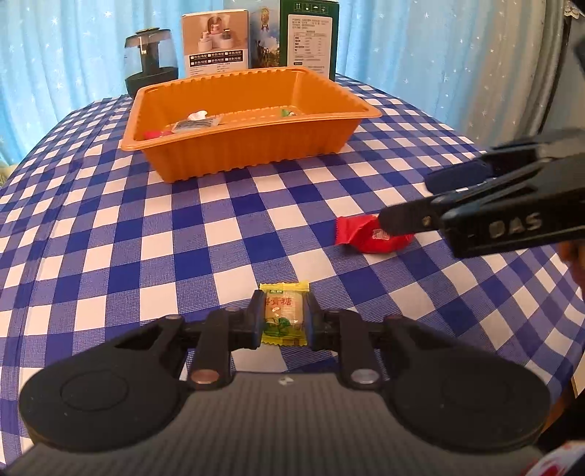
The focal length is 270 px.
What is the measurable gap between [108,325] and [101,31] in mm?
950

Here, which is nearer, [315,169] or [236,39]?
[315,169]

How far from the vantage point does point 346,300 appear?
176 mm

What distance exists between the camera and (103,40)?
22.58 inches

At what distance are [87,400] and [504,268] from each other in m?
0.295

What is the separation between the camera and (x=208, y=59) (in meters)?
0.462

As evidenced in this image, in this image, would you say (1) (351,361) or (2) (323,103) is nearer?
(1) (351,361)

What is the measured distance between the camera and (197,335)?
8.6 cm

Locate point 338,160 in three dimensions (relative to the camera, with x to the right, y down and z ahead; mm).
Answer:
(63, -83, 309)

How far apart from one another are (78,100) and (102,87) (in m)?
0.124

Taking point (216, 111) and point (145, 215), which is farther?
point (216, 111)

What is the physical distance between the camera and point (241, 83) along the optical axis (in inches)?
14.74

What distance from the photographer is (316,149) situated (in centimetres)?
30.6

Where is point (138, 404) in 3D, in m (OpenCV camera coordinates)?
(-0.032, 0.038, 0.045)

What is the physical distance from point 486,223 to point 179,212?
23.0 centimetres

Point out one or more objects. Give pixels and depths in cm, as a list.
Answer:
- checked table [183, 227]: 22.1 cm
- orange tray [256, 147]: 26.8 cm

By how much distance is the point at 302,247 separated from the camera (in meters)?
0.210

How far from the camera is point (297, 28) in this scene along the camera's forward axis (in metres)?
0.402
